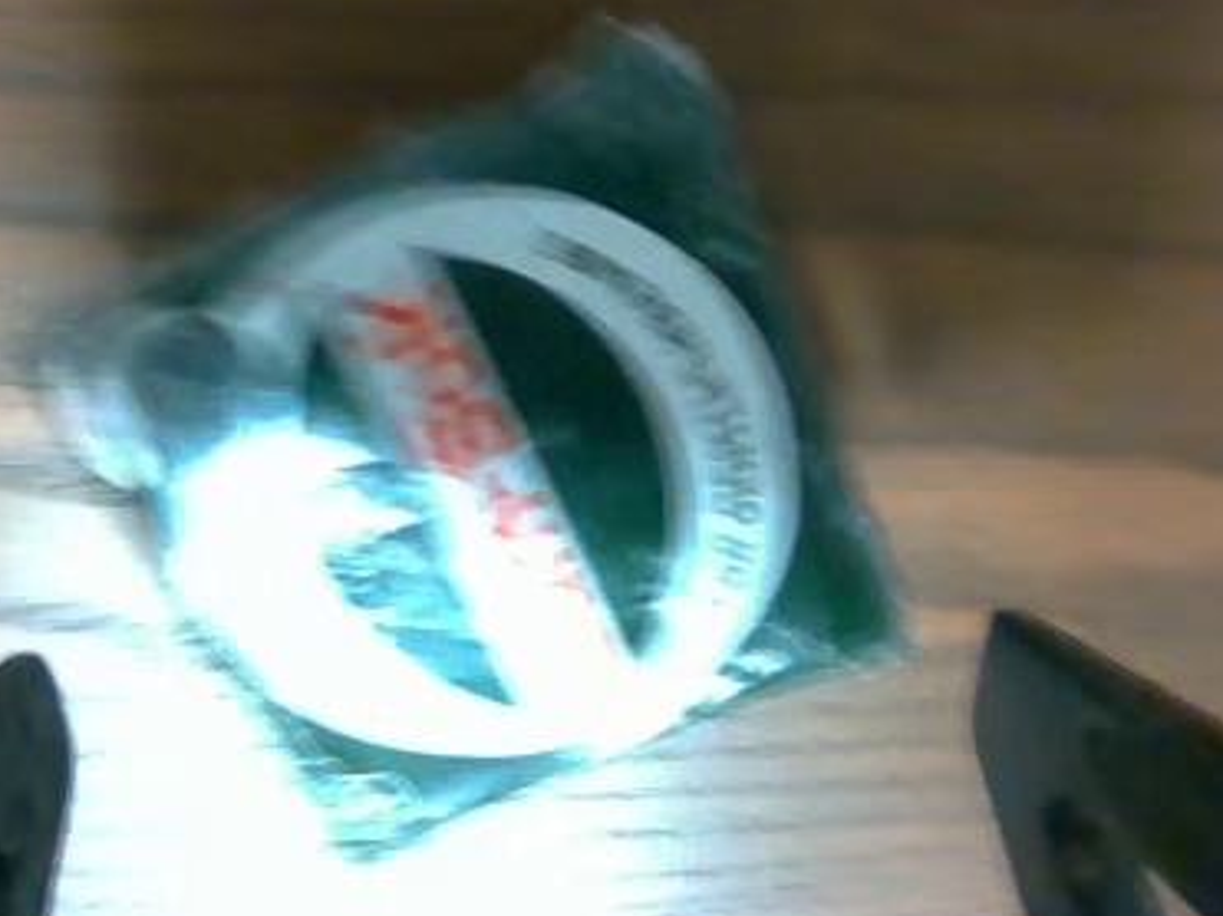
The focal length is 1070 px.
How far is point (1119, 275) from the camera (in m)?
0.121
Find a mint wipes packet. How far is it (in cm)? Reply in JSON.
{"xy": [453, 400], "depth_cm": 9.1}
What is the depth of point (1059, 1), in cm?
11.3
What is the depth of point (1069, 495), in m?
0.128
